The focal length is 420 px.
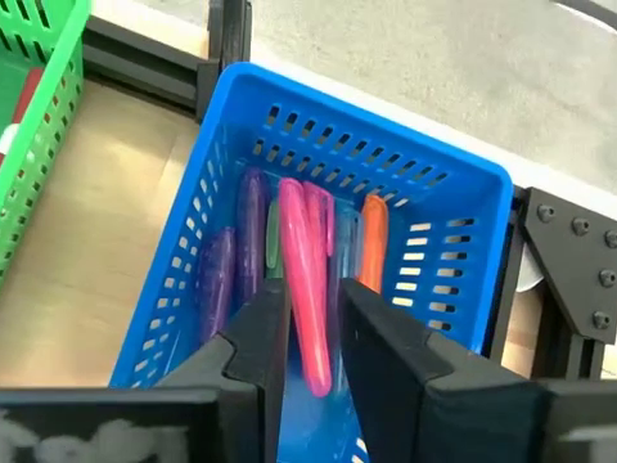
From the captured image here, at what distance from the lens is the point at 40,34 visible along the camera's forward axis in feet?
0.481

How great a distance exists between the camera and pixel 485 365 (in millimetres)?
67

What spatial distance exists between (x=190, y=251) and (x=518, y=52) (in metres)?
1.449

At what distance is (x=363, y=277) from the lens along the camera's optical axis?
0.605 feet

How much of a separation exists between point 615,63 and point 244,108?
5.560ft

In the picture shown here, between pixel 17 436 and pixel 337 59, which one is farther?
pixel 337 59

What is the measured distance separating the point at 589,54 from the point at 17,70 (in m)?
1.668

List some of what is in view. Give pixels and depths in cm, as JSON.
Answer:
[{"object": "slim pink marker", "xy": [305, 283], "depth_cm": 16.4}, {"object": "blue bin", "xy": [455, 225], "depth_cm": 17.6}]

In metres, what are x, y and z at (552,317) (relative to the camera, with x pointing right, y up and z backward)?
(0.123, -0.043, -0.219)

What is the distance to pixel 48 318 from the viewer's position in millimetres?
161

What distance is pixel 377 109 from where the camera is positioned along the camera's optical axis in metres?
0.210

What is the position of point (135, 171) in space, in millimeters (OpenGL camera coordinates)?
(-75, 26, -177)

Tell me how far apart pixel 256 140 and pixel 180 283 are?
0.064m

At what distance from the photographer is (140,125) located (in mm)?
180

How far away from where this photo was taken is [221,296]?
162 mm

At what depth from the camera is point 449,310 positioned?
0.547ft

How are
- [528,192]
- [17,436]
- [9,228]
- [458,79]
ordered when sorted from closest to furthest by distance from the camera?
[17,436] < [9,228] < [528,192] < [458,79]

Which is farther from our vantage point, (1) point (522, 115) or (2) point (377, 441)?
(1) point (522, 115)
